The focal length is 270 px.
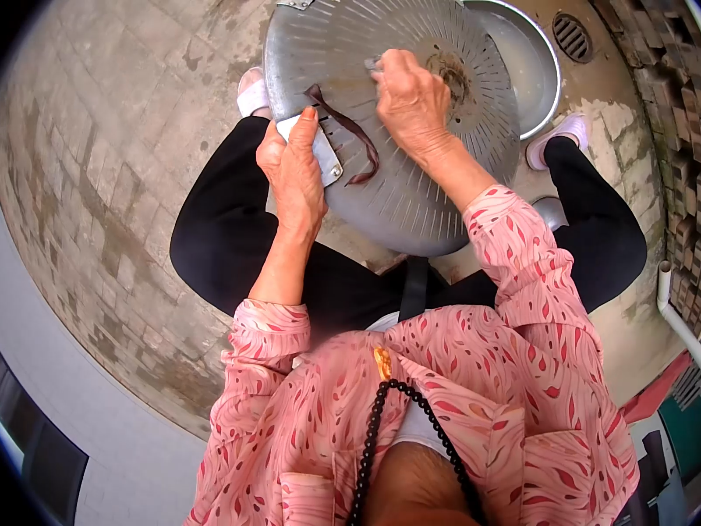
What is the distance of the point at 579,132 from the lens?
40.1 cm

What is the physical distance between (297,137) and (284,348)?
0.205 meters

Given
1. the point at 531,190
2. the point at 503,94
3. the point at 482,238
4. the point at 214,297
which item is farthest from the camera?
the point at 531,190

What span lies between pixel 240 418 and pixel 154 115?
2.567 feet

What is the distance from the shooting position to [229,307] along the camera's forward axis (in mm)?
282

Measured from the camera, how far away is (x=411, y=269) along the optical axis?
39.3 cm

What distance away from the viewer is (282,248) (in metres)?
0.248

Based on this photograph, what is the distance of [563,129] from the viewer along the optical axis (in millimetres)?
432

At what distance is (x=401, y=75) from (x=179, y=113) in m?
0.644

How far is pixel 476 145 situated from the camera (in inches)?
13.55

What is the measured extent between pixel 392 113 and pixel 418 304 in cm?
23.5

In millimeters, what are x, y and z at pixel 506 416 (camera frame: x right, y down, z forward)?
(89, 91, 119)

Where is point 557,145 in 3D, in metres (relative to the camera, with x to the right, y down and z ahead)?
(0.413, -0.240, 0.388)

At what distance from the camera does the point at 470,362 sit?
0.674 ft

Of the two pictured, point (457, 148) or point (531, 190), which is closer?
point (457, 148)

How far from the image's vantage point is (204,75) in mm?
470

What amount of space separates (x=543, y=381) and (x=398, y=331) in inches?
6.13

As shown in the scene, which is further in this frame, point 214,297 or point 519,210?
point 214,297

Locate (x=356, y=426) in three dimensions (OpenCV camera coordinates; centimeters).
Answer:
(0.2, 12.5, 17.9)

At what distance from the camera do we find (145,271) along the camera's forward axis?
834mm

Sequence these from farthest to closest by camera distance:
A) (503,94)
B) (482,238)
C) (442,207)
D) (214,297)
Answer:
(503,94), (442,207), (214,297), (482,238)

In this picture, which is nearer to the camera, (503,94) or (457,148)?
(457,148)

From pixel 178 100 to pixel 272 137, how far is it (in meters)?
0.570
